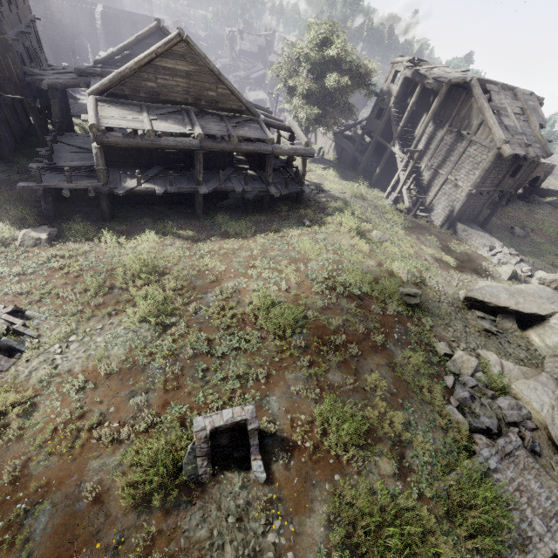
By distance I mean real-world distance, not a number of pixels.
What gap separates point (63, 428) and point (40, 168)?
43.3 feet

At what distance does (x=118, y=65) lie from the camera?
21.1 m

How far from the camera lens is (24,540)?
4.92 meters

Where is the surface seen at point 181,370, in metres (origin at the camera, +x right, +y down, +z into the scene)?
(-2.83, 2.65, 8.12)

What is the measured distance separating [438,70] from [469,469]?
2584 centimetres

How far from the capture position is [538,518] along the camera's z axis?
646cm

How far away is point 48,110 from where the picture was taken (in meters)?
20.3

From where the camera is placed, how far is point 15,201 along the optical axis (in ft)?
42.5

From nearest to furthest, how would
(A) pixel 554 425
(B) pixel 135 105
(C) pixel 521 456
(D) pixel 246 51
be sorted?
1. (C) pixel 521 456
2. (A) pixel 554 425
3. (B) pixel 135 105
4. (D) pixel 246 51

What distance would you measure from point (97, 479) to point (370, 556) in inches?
218

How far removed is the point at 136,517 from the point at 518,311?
16168 millimetres

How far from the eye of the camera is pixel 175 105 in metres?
14.7

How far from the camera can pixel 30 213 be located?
532 inches

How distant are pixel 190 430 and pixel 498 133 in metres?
24.9

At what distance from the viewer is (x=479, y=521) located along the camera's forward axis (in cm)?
603

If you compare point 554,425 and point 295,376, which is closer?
point 295,376

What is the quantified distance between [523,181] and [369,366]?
39.5 metres

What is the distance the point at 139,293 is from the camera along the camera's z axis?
1034 cm

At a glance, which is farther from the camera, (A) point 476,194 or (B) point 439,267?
(A) point 476,194

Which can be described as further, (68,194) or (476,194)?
(476,194)

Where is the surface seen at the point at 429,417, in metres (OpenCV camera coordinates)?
(4.33, 3.98, 8.04)

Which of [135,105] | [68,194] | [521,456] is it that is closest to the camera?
[521,456]

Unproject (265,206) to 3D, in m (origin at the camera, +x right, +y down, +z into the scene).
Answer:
(-0.87, -4.71, 18.05)
